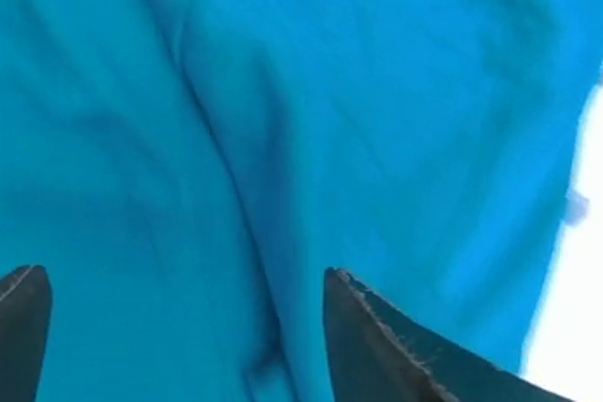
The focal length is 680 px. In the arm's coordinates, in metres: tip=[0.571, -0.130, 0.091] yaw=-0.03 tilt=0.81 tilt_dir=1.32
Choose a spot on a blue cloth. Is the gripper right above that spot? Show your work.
Blue cloth: at (253, 66)
Where the gripper would land: (140, 229)
Offset right in the picture ~ 0.034 m
Offset up in the picture ~ 0.053 m
Picture right, in the arm's axes = (cos(yaw), sin(yaw)) = (cos(-0.03), sin(-0.03)) = (1.000, -0.030)
Picture up, in the arm's axes = (-sin(yaw), cos(yaw)) = (0.030, 1.000)
Move = offset right * picture right + offset up * picture up = 0.034 * (1.000, -0.030) + 0.053 * (0.030, 1.000) = (0.036, 0.052) m
New position = tip + move = (0.571, -0.130) + (0.036, 0.052) = (0.607, -0.078) m
Length of the move = sqrt(0.036**2 + 0.052**2) = 0.063 m
Lined up (within 0.02 m)? 0.063 >= 0.02, so no
